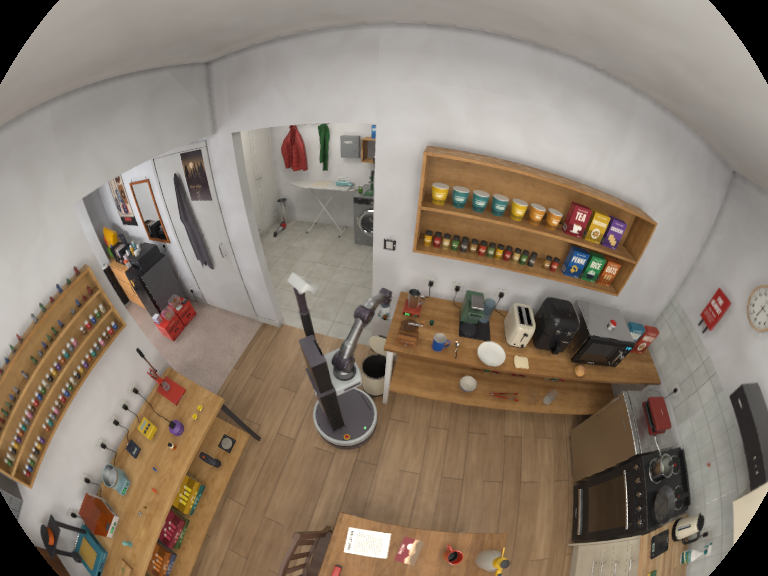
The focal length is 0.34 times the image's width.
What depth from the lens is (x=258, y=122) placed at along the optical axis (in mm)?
1381

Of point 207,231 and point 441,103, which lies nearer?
point 441,103

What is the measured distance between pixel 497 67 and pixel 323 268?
3.237 metres

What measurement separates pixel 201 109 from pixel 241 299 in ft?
6.728

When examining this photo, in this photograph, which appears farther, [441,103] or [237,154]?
[237,154]

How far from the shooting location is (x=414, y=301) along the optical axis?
5.838ft

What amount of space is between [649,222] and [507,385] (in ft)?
5.703

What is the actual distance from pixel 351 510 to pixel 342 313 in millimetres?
2109

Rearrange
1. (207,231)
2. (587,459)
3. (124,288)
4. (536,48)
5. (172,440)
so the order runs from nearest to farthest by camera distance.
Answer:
1. (536,48)
2. (172,440)
3. (587,459)
4. (207,231)
5. (124,288)

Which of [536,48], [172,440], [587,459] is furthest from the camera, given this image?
[587,459]

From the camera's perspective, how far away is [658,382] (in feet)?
4.115

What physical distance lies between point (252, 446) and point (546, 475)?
2611 mm

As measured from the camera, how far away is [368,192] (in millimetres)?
3690

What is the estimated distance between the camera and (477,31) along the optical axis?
2.647ft

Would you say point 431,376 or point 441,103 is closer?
point 441,103

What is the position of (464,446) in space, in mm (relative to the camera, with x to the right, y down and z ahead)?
(693, 1364, 1897)

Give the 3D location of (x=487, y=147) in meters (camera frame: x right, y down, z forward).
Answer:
(0.571, -0.775, 1.225)

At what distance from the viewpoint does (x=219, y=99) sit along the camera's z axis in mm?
1278

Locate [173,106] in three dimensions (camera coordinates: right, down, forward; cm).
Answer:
(-136.8, -118.0, 101.0)

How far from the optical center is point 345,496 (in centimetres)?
155.9

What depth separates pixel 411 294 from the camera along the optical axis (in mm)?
1838

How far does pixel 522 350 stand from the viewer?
1.609 m

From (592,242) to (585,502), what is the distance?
6.758 feet
